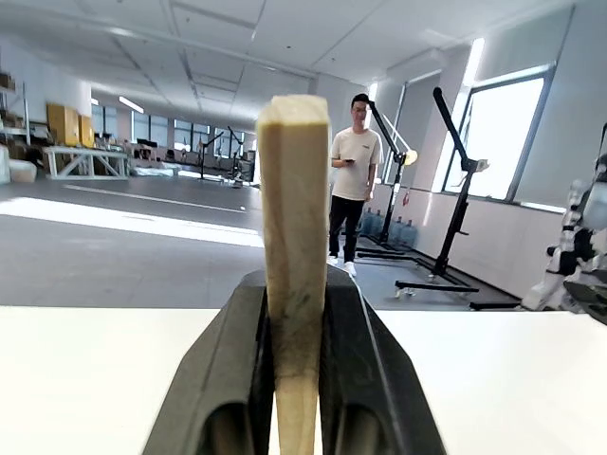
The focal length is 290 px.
(1) Is it the case that pixel x=319, y=302 lies farther from the camera than pixel x=579, y=183?
A: Yes
B: No
Solution: B
(2) how far away is pixel x=334, y=292 from the camera in this shot
A: 122 mm
B: 76 mm
Solution: B
(3) Taking 20 mm as the threshold, is pixel x=272, y=132 beyond it from the camera?
A: Yes
B: No
Solution: A
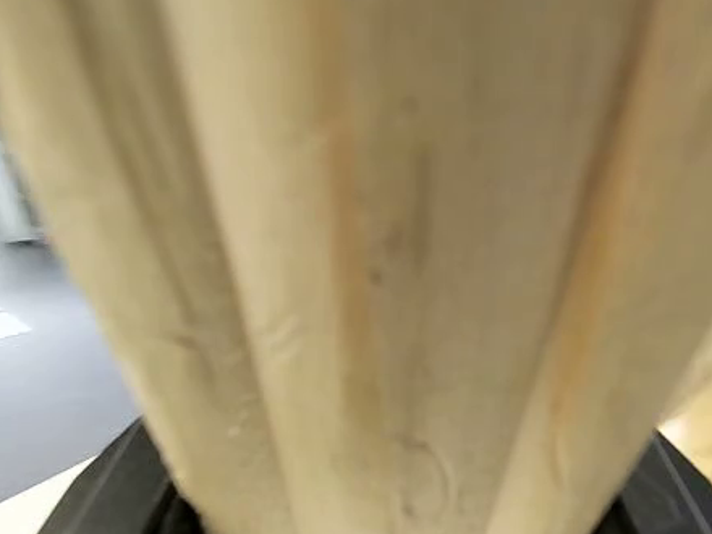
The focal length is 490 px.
(4) how far away is pixel x=589, y=301 from the camera in this shot
A: 23 mm
B: 47 mm
C: 6 mm
D: 11 mm
Solution: B
(5) Taking 30 mm as the threshold, is pixel x=73, y=94 beyond it from the camera?
A: Yes
B: No
Solution: A
